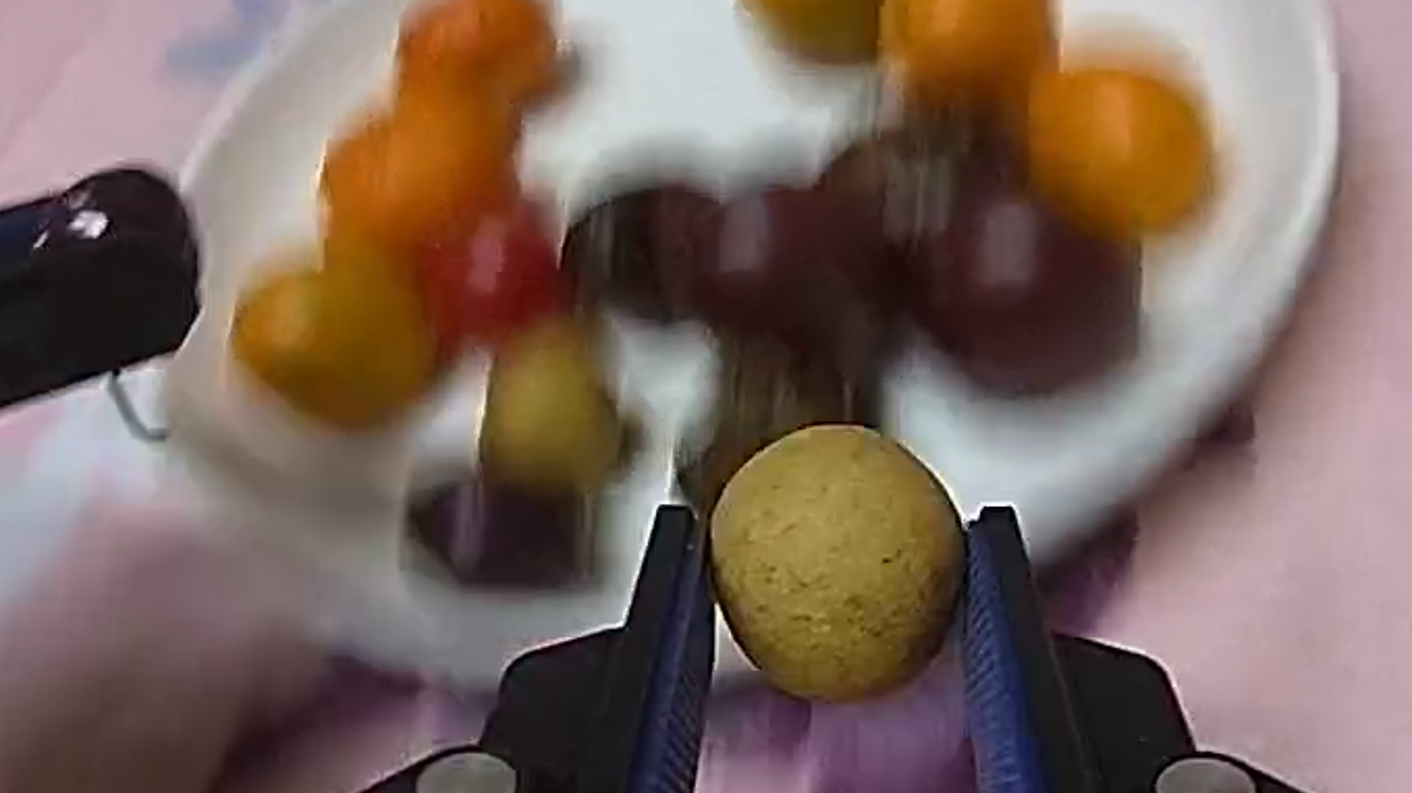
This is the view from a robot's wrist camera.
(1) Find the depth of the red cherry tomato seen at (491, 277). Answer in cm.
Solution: 23.5
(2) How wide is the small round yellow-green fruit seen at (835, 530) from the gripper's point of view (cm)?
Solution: 2.3
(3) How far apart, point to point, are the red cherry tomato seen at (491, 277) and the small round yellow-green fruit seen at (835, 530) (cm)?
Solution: 13.8
